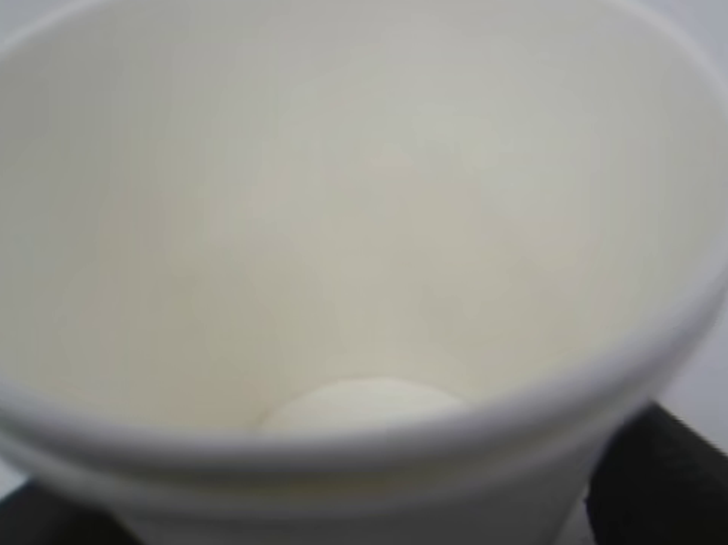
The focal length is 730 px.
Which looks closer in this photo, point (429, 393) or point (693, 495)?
point (693, 495)

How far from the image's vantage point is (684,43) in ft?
0.742

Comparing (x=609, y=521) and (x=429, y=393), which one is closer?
(x=609, y=521)

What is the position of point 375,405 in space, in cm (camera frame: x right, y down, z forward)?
(0.2, 2.6, 14.0)

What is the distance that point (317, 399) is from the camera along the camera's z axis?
0.468ft

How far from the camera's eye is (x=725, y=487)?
85mm

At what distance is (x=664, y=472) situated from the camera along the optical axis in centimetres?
9.1

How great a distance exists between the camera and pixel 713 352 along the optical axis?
0.482 feet

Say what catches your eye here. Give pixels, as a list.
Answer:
- cup (343, 244)

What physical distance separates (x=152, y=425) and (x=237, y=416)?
0.079ft

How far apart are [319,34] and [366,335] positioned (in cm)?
5.6

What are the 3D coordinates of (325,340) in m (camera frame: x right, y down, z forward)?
(-0.007, 0.013, 0.139)

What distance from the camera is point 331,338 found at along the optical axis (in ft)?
0.455

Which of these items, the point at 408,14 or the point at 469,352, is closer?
the point at 408,14

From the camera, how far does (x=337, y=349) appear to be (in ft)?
0.460

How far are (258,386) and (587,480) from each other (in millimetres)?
60

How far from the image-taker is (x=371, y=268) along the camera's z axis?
131mm

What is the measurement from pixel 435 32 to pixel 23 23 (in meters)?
0.203
